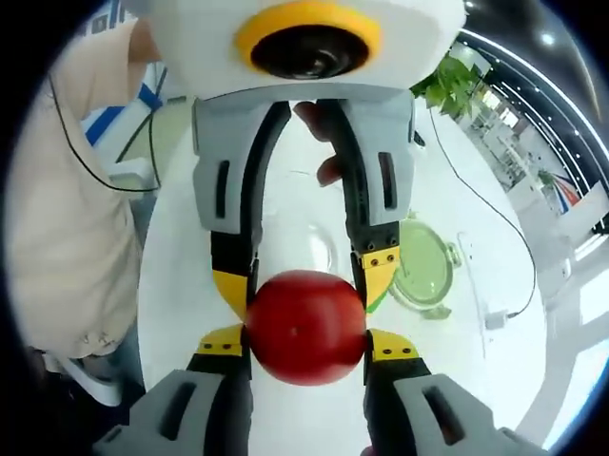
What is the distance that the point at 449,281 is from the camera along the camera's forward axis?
0.970 feet

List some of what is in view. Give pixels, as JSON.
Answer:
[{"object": "green potted plant", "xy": [455, 81]}, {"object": "black cable", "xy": [477, 194]}]

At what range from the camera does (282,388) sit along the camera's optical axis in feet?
0.59

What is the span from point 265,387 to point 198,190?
21.6 centimetres

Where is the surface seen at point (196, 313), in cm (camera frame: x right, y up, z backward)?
(-14.1, -9.4, -19.4)

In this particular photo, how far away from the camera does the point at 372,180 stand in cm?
8.6

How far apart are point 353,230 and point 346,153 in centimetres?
3.8

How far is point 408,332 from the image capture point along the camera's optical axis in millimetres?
246

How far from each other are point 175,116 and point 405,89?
2.29 metres

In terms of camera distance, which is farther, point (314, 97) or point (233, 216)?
point (233, 216)

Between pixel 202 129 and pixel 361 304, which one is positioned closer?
pixel 202 129

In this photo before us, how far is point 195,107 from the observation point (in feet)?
0.21

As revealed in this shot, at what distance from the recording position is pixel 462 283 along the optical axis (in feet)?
1.02

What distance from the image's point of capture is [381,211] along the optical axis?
0.09 m

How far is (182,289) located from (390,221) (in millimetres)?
239

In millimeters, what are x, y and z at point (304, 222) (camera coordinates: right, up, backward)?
(-16, 16, -289)

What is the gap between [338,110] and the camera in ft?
0.25

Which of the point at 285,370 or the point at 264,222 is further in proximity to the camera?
the point at 264,222
